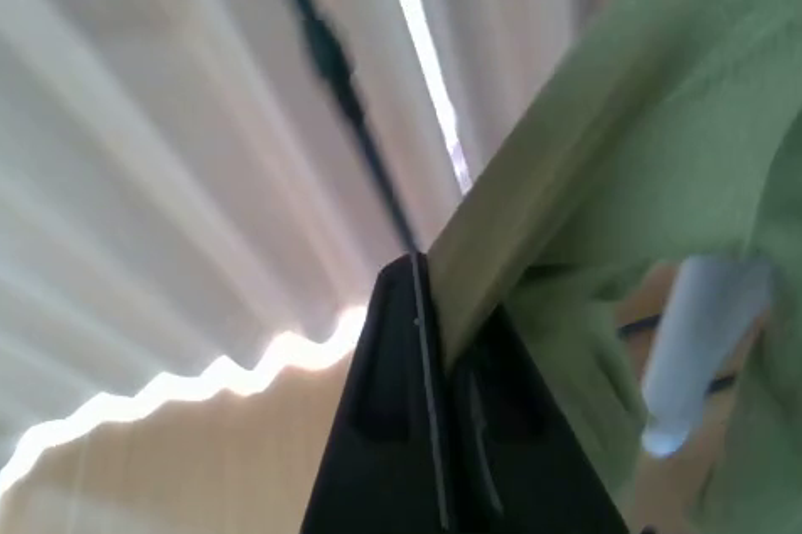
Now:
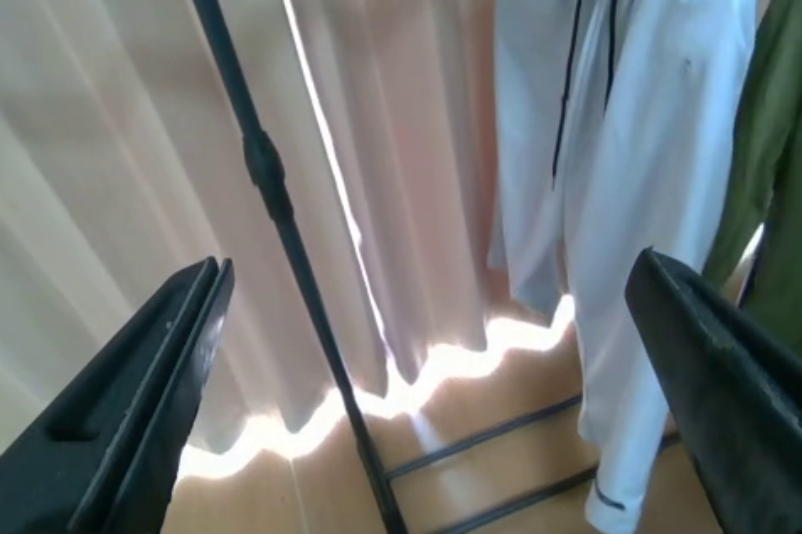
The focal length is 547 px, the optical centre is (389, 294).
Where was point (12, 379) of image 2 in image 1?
[119, 281]
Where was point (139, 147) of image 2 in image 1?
[203, 36]
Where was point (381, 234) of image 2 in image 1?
[479, 122]
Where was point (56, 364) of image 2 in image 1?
[156, 266]
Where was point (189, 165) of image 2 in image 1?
[259, 54]
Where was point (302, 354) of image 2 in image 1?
[395, 253]
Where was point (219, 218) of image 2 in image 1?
[297, 112]
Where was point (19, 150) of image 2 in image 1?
[83, 50]
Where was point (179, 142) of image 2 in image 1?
[245, 27]
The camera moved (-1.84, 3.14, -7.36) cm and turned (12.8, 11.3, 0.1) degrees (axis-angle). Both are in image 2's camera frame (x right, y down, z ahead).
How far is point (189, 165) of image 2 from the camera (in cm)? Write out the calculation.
In image 1: (259, 54)
Lens distortion: small
With the camera's turn undone = (259, 54) rotated by (-12.8, -11.3, -0.1) degrees = (151, 179)
Shift in x = 151 - 189 = -38 px
Pixels from centre = 151 - 389 = -238 px
Depth = (focal length * move right - pixels from centre * move ahead) / shift = (547 * (-1.84) - (-238) * (-7.36)) / (-38) = (-1006.48 - 1751.68) / (-38) = -2758.16 / (-38) = 72.6 cm
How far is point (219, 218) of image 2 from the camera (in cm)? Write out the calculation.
In image 1: (297, 112)
Lens distortion: small
With the camera's turn undone = (297, 112) rotated by (-12.8, -11.3, -0.1) degrees = (188, 235)
Shift in x = 188 - 219 = -31 px
Pixels from centre = 188 - 389 = -201 px
Depth = (focal length * move right - pixels from centre * move ahead) / shift = (547 * (-1.84) - (-201) * (-7.36)) / (-31) = (-1006.48 - 1479.36) / (-31) = -2485.84 / (-31) = 80.2 cm
